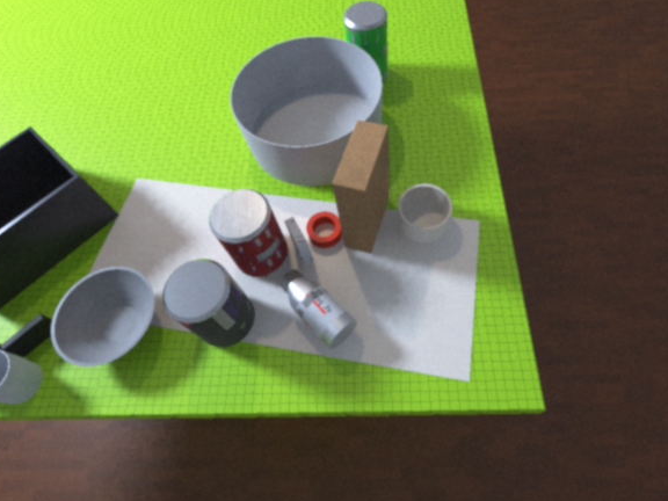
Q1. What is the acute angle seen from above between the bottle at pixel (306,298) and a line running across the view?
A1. 48°

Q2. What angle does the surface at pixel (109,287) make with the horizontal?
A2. 47°

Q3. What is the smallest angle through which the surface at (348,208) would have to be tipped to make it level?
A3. 90°

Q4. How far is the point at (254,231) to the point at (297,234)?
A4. 6.4 centimetres

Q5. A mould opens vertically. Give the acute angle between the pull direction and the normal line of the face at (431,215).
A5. 0°

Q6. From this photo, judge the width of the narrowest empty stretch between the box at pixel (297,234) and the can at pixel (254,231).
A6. 0.8 centimetres

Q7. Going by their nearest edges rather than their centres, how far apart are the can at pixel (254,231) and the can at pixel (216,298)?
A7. 2.5 centimetres

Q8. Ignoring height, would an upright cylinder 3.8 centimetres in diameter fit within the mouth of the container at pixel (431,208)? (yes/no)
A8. yes

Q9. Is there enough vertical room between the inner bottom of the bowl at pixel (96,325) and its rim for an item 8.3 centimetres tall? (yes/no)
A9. no

